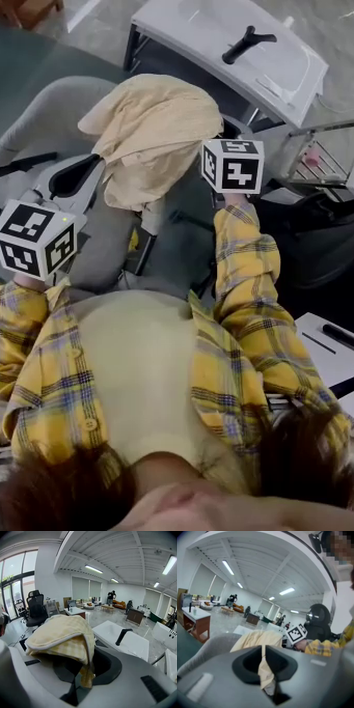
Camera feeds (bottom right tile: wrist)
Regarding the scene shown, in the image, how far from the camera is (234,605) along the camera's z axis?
4906mm

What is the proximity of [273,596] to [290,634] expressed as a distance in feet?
16.236

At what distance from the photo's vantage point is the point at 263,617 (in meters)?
5.361

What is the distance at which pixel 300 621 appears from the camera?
463.8 centimetres

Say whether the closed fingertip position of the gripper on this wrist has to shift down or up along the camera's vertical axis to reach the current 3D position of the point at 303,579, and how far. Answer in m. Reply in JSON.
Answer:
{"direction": "up", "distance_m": 1.534}

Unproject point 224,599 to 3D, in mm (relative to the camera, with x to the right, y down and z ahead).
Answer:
(-4464, -2183, 4516)

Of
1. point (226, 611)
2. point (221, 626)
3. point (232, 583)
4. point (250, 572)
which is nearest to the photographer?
point (221, 626)

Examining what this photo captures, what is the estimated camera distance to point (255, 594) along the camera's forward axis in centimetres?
504.0

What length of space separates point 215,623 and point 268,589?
3946mm

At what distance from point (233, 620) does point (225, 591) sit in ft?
12.697

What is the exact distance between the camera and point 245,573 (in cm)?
236.0

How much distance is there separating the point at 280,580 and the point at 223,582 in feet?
16.067

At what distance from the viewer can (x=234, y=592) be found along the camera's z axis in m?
4.653

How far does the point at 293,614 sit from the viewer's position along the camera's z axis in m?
5.402

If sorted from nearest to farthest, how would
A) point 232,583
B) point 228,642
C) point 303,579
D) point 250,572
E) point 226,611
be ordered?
point 228,642 < point 303,579 < point 250,572 < point 226,611 < point 232,583

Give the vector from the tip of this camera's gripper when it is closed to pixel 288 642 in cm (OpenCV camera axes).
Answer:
(10.6, 5.1, 11.0)

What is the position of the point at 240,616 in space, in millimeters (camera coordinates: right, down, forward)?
(-2075, -246, 4038)

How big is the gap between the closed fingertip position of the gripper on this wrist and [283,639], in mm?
184

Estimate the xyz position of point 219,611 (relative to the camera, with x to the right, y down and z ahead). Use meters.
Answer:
(-3.368, -0.633, 3.037)

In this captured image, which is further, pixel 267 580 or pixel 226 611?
pixel 226 611

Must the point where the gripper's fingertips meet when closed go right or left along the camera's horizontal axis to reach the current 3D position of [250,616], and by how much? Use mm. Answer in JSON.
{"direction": "left", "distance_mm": 915}

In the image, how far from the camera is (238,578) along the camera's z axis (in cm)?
310.0

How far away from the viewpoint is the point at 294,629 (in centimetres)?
21.4

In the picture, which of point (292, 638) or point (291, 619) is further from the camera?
point (291, 619)

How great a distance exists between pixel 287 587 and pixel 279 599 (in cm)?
244.7

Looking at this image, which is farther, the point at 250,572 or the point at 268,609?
the point at 268,609

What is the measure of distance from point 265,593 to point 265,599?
1.937 feet
